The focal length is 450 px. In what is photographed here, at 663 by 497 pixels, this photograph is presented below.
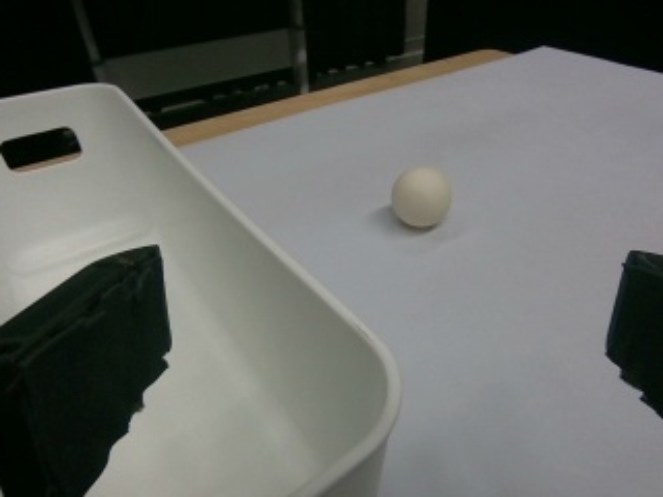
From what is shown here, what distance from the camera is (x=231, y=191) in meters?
0.35

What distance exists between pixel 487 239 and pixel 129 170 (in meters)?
0.24

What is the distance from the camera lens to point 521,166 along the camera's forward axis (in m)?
0.37

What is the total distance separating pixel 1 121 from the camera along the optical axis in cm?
25.4

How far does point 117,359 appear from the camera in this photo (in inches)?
2.84

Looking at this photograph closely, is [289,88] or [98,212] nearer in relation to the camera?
[98,212]

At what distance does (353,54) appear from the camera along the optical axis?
2.58m

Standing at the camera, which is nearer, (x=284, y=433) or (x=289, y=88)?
(x=284, y=433)

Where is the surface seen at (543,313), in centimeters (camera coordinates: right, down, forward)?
(11.5, 3.5, 24.0)

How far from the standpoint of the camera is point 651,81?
1.767ft

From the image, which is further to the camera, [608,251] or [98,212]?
[98,212]

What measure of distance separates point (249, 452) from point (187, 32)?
1879 mm

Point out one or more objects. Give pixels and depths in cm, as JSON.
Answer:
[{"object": "ball", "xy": [419, 195], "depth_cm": 28.5}]

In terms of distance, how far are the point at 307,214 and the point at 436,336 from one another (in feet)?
0.45

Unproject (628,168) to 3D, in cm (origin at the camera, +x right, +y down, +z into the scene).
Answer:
(24.9, -6.7, 36.6)

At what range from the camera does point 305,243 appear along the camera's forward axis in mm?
298

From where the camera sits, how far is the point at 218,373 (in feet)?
0.71

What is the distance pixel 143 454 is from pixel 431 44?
3.474 ft
